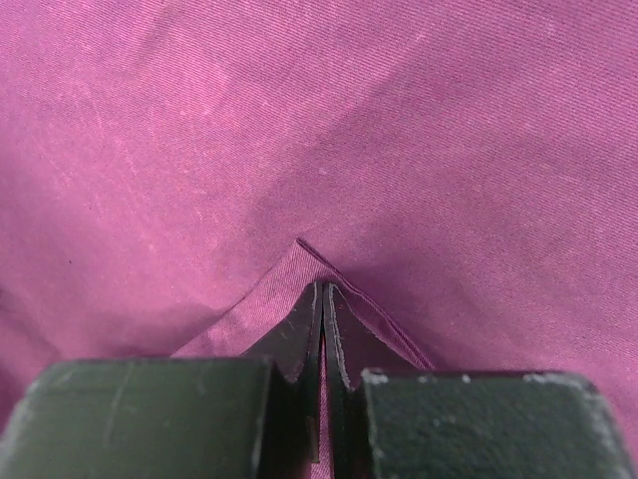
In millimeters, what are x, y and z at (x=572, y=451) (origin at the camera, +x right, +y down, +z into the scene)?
(19, 15, 29)

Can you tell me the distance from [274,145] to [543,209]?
0.275 ft

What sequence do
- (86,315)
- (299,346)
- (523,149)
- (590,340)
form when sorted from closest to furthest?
(299,346)
(523,149)
(590,340)
(86,315)

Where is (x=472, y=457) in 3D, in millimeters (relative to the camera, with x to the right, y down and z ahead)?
(11, 16, 29)

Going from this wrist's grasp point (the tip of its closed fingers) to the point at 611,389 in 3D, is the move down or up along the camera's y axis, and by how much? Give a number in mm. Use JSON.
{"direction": "down", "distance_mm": 31}

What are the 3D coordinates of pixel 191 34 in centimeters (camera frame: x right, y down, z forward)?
(-4.1, -6.4, 11.8)

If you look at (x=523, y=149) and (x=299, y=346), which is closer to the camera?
(x=299, y=346)

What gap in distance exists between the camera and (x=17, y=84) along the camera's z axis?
147 millimetres

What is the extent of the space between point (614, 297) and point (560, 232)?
0.028 m

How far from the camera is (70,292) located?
0.653 ft

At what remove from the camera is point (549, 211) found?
4.41 inches

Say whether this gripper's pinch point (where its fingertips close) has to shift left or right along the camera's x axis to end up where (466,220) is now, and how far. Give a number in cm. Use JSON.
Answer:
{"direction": "right", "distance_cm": 4.4}

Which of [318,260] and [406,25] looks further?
[318,260]

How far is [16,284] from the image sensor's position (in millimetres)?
213

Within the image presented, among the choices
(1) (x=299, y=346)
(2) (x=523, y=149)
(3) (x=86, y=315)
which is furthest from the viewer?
(3) (x=86, y=315)

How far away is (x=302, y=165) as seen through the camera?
12.7 centimetres

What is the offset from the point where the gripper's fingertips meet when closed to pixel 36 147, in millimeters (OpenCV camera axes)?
(-118, -58, 9)

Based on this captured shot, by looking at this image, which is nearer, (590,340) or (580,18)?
(580,18)

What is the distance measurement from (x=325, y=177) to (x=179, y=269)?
80 mm

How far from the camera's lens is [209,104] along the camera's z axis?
12.8 centimetres

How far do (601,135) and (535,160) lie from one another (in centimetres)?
1.6

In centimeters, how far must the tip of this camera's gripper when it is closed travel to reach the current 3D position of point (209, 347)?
7.0

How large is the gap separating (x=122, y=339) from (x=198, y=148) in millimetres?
124

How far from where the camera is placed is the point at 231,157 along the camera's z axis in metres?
0.134

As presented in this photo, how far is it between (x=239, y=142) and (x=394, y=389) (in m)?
0.114

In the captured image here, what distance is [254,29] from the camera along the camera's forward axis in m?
0.113

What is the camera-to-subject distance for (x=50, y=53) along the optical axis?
136 mm
